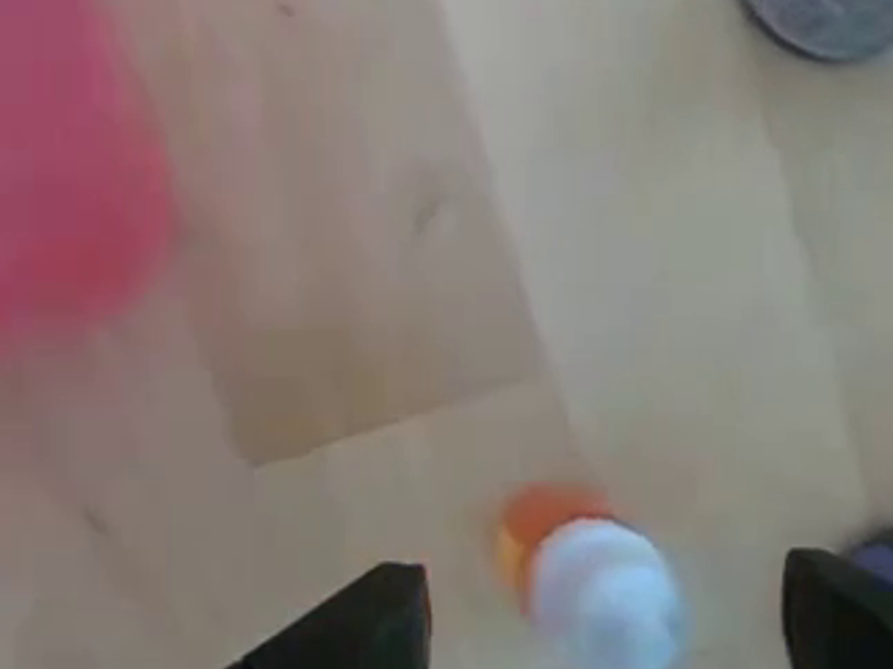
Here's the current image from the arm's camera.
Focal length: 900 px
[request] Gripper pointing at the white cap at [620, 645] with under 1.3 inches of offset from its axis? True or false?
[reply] true
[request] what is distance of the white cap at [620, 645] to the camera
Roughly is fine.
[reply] 5 inches
